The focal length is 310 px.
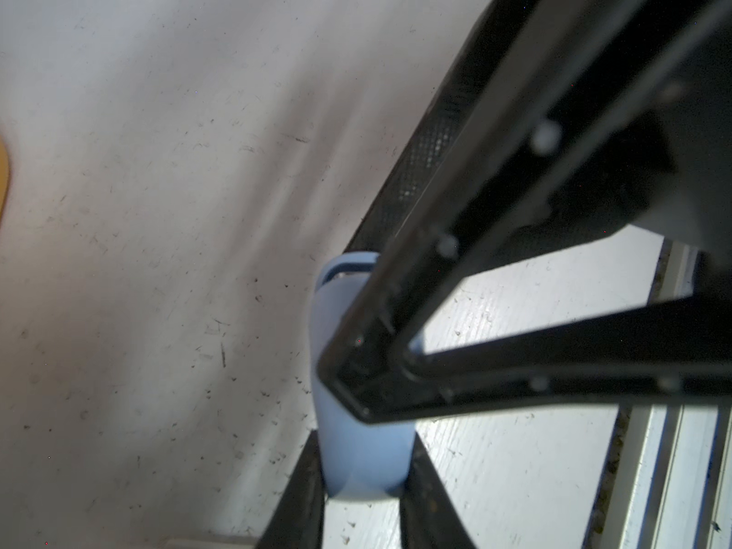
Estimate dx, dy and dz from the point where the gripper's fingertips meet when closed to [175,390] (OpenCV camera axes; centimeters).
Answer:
(-9.3, 0.5, 5.8)

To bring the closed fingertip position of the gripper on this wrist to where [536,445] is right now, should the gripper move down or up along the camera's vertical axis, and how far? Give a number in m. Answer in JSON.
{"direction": "down", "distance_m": 0.037}

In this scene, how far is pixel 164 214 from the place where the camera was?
0.166m

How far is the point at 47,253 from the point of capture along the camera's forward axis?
15.7 cm

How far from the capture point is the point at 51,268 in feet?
0.512

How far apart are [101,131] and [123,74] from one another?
3.6 cm

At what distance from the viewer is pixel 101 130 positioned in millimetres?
170

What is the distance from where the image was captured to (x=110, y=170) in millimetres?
167

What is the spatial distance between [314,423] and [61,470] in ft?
0.383

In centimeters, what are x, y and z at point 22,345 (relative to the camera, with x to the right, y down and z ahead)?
(-16.8, 3.2, 14.9)

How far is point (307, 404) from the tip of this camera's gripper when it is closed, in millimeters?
71

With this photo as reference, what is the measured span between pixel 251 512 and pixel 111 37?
10.19 inches

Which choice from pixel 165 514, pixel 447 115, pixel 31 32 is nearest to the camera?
pixel 447 115

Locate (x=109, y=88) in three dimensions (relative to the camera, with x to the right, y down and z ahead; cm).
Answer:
(-14.8, -10.0, 17.4)

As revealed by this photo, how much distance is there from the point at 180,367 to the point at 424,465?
133 mm

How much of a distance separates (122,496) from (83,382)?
0.053m

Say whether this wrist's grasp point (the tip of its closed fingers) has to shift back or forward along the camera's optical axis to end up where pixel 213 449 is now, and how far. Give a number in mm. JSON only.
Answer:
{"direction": "forward", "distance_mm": 56}

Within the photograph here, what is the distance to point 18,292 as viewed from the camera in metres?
0.153

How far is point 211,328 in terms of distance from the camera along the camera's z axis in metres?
0.160

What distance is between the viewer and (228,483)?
0.150 metres

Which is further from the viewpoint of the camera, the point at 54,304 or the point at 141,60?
the point at 141,60

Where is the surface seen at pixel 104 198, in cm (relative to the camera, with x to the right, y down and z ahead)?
(-14.1, -3.9, 16.4)

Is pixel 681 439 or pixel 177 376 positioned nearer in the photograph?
pixel 177 376

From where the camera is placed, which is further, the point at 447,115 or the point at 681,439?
the point at 681,439

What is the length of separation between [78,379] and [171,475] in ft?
0.207

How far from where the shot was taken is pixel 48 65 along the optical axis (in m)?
0.173

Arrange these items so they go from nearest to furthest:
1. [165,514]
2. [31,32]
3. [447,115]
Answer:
[447,115] → [165,514] → [31,32]
